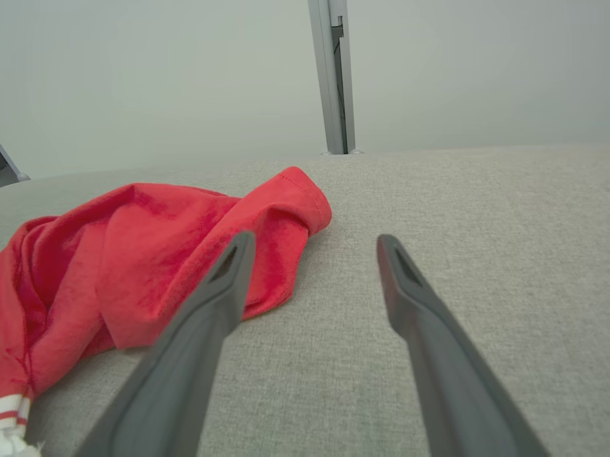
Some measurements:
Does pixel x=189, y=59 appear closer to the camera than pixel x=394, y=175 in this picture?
No

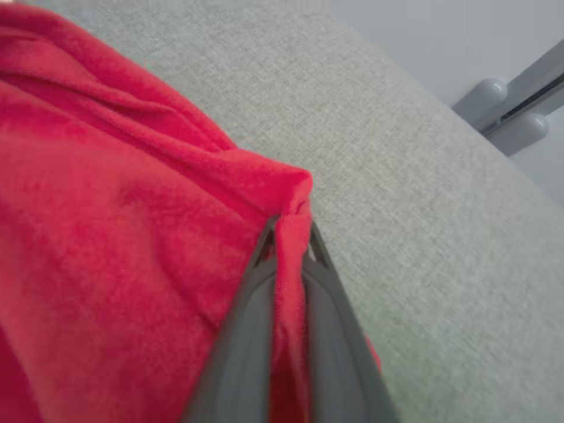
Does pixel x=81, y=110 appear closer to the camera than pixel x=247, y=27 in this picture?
Yes

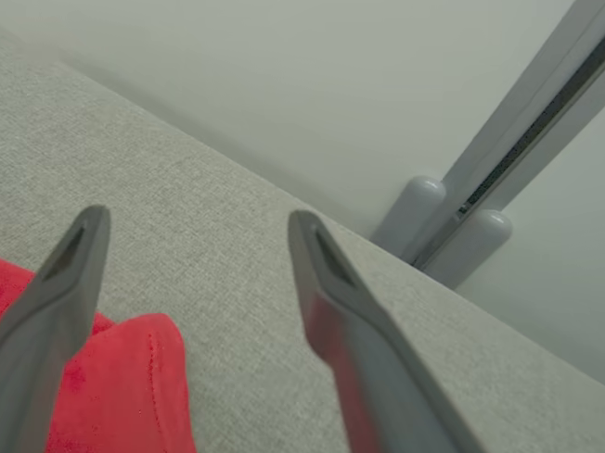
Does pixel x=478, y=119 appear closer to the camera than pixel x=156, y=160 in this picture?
No

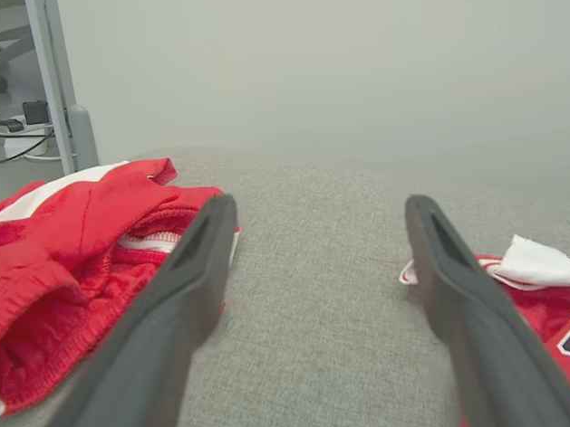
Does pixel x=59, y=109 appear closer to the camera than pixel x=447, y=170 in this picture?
No

